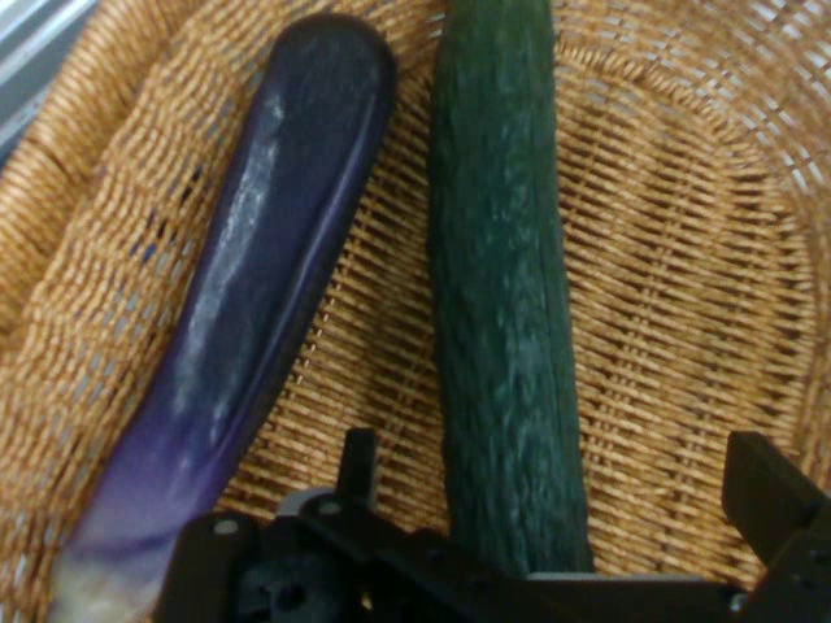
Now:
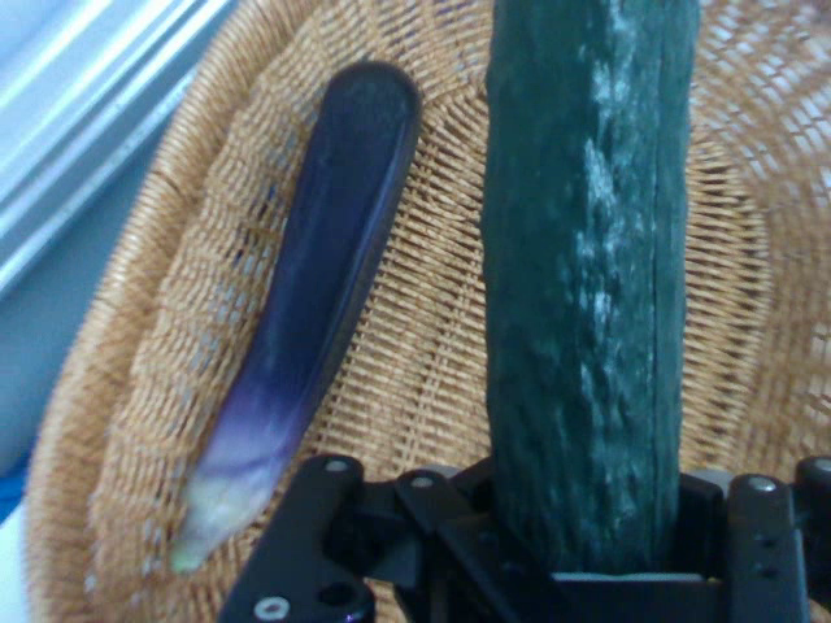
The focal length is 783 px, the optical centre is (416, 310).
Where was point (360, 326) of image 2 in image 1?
[304, 350]
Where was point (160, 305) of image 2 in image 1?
[30, 319]
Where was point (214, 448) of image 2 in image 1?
[94, 517]
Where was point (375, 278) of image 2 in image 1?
[327, 290]
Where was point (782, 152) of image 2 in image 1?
[827, 163]
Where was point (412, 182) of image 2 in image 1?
[379, 170]
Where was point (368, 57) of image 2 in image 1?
[330, 10]
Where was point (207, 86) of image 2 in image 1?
[111, 28]
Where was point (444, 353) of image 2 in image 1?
[409, 391]
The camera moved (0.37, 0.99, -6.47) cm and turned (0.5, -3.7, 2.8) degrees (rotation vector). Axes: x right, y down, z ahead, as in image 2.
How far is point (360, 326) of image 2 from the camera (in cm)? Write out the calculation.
In image 1: (304, 350)
Lens distortion: small
Without the rotation = (304, 350) rotated by (-0.5, 3.7, -2.8) degrees = (357, 361)
Parallax in y = 361 - 326 = 35 px
Pixels from centre = 361 - 310 = 51 px
Depth = (focal length * move down - pixels from centre * move ahead) / parallax = (783 * 0.99 - 51 * (-6.47)) / 35 = (775.17 - (-329.97)) / 35 = 1105.14 / 35 = 31.6 cm
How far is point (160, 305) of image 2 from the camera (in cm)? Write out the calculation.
In image 1: (30, 319)
Lens distortion: small
Without the rotation = (30, 319) rotated by (-0.5, 3.7, -2.8) degrees = (92, 343)
Parallax in x = 92 - 160 = -68 px
Pixels from centre = 92 - 416 = -324 px
Depth = (focal length * move right - pixels from centre * move ahead) / parallax = (783 * 0.37 - (-324) * (-6.47)) / (-68) = (289.71 - 2096.28) / (-68) = -1806.57 / (-68) = 26.6 cm
